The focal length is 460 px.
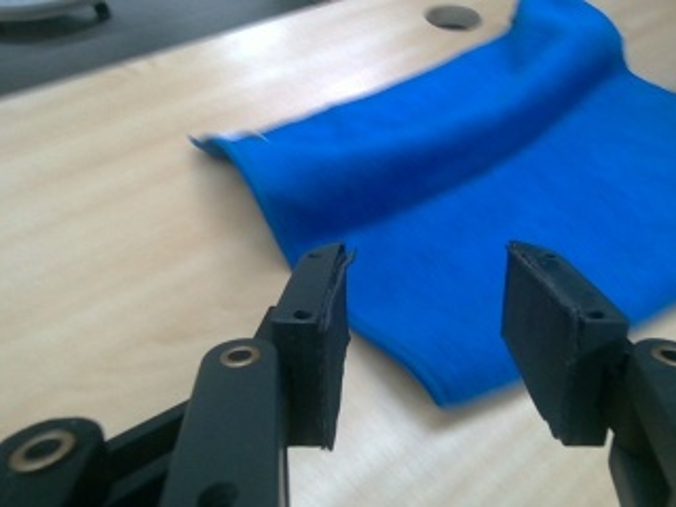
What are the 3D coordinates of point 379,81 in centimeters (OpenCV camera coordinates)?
(3.0, -12.4, 32.8)

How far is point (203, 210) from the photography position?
254mm

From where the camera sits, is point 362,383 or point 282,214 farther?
point 282,214

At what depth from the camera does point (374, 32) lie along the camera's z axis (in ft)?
1.222

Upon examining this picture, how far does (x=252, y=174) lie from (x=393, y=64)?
0.185 meters

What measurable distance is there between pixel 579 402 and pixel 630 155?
0.848ft

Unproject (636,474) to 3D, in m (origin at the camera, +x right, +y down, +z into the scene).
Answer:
(0.041, 0.031, 0.059)

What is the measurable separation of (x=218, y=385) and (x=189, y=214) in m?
0.202

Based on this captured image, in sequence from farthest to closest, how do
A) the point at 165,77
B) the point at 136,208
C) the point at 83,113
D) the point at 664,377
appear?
the point at 165,77 → the point at 83,113 → the point at 136,208 → the point at 664,377

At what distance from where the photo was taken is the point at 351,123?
295 millimetres

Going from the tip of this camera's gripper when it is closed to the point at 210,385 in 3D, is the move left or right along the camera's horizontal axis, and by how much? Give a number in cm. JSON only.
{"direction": "left", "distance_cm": 3.8}

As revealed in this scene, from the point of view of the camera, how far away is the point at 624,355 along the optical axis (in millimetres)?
66

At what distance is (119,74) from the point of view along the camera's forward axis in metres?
0.341

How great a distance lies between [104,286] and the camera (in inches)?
8.86

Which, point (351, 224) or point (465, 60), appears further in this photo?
point (465, 60)

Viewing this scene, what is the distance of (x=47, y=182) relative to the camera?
0.892ft

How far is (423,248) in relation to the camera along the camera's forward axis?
22.8 centimetres

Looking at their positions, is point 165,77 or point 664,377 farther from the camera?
point 165,77

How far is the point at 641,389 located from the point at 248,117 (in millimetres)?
286

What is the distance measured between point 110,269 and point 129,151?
91 millimetres

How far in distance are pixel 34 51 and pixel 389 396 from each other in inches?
70.37

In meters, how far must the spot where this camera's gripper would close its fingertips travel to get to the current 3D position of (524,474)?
0.103

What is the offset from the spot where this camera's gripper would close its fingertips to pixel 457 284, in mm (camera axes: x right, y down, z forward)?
(37, 8, 103)

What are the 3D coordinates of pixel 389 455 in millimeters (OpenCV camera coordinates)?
(20, 76, 170)

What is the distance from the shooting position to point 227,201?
0.257 m

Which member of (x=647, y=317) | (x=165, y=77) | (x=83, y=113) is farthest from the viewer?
(x=165, y=77)

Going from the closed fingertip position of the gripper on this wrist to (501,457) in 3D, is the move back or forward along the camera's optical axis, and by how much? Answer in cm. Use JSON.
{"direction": "forward", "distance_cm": 5.6}
